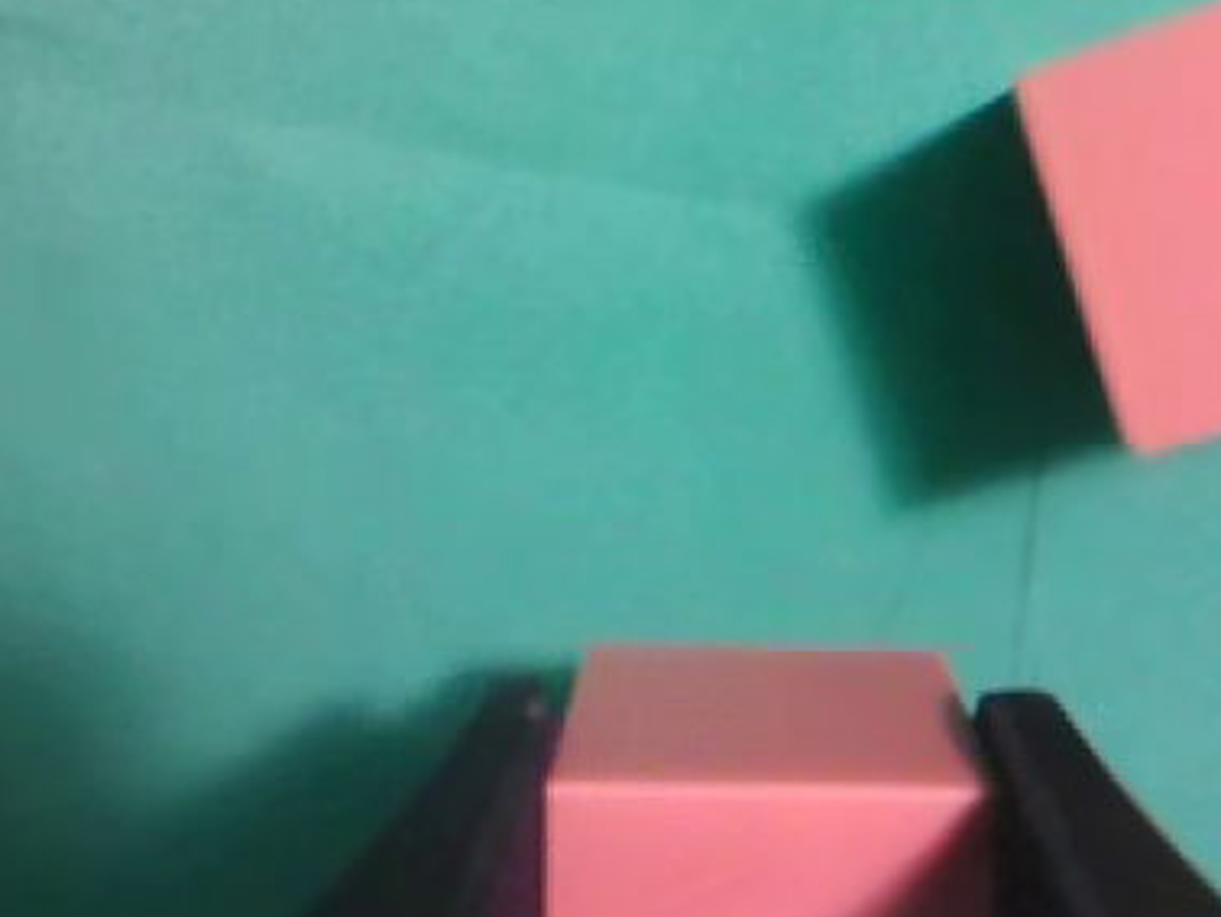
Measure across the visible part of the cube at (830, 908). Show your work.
Actual span ≈ 2.9 cm
Opposite edges: (548, 908), (989, 908)
Span in the image = 989 − 548 = 441 px
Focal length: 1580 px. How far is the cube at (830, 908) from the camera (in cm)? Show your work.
Depth = focal length × actual span ÷ span in the image = 1580 × 2.9 ÷ 441 = 10.4 cm
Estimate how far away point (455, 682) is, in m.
0.17
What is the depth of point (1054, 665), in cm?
15.5
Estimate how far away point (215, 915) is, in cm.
17.6
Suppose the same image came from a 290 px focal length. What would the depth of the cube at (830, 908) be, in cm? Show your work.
Depth = focal length × actual span ÷ span in the image = 290 × 2.9 ÷ 441 = 1.9 cm
